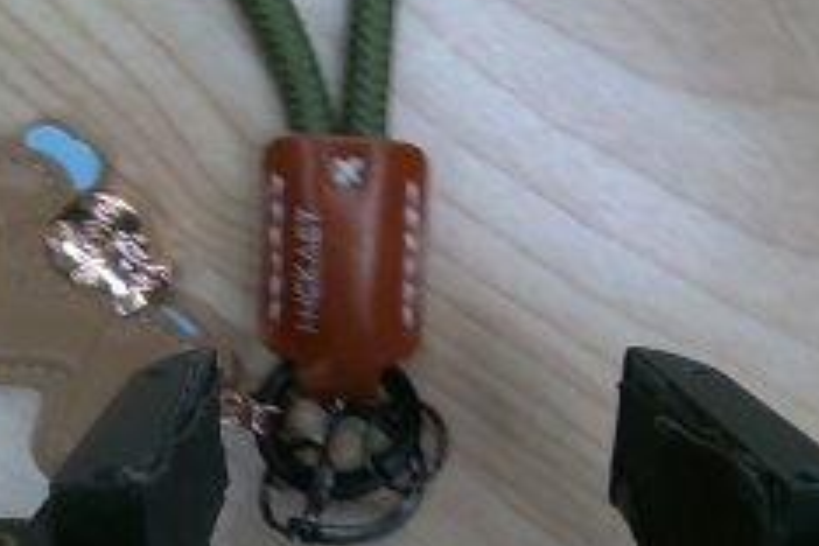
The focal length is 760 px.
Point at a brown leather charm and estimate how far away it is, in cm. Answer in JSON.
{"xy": [341, 180], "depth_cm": 10.8}
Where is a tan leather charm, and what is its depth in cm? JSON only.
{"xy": [29, 330], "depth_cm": 11.7}
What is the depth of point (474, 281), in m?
0.125
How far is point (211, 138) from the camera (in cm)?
11.7
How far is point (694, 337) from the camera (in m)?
0.130
